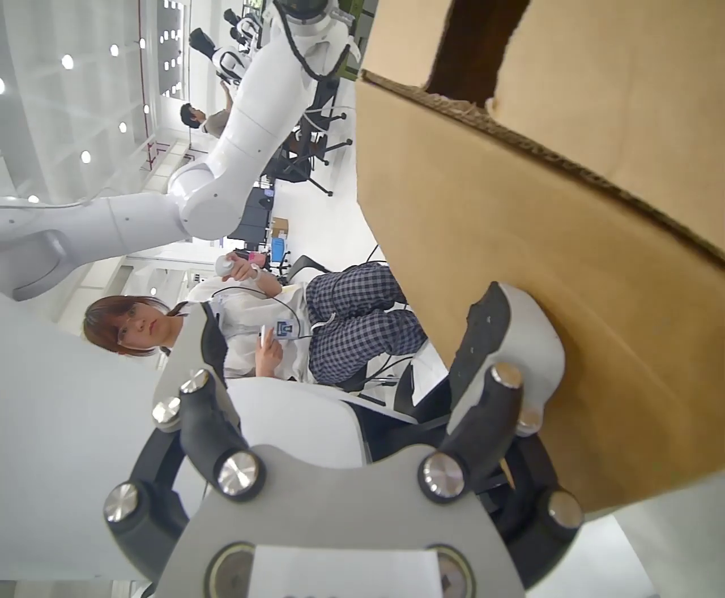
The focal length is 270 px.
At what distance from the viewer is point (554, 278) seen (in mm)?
85

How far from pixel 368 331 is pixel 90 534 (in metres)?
0.650

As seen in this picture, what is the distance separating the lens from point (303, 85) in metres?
0.392

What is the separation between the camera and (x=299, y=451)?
0.304 m

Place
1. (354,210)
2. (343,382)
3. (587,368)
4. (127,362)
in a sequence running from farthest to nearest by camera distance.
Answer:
(354,210), (343,382), (127,362), (587,368)

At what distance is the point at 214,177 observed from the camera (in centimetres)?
44.1

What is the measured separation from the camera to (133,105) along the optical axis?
5.223 metres

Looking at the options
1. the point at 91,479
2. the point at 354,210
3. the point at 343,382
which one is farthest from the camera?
the point at 354,210

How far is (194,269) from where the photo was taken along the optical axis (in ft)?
18.932

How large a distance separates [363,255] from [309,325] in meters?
1.039

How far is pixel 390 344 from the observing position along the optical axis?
766mm

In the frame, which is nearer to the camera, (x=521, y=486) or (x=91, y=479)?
(x=521, y=486)

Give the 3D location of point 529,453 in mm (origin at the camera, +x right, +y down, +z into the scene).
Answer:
(51, 47, 73)

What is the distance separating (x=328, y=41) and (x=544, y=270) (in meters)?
0.415

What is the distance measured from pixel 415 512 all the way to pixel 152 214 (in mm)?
522

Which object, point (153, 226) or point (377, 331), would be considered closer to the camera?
point (153, 226)

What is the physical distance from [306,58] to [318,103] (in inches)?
100.87

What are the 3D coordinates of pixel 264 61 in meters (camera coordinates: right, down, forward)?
(-0.123, -0.321, 0.365)

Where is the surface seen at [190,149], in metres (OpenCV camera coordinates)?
(-3.440, -2.981, 5.637)

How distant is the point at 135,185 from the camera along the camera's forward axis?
18.874 ft

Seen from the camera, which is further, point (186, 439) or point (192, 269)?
point (192, 269)

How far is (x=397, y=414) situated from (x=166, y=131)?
7315mm

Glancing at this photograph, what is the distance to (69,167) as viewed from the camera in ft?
14.031
